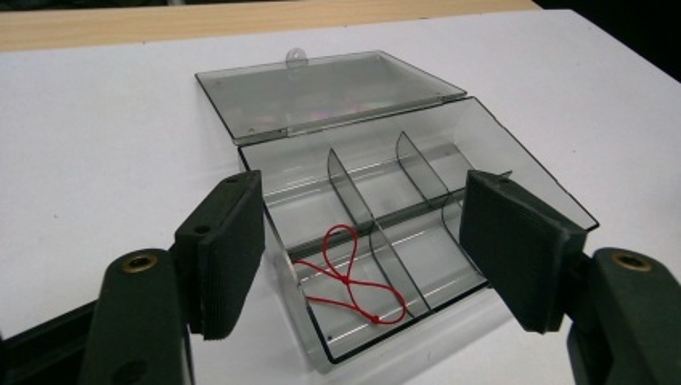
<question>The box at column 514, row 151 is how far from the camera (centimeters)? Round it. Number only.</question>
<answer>24</answer>
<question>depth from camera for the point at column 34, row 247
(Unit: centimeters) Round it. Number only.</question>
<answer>19</answer>
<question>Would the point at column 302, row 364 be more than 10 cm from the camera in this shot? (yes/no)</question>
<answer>yes</answer>
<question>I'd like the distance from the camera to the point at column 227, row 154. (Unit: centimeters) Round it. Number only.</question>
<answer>25</answer>
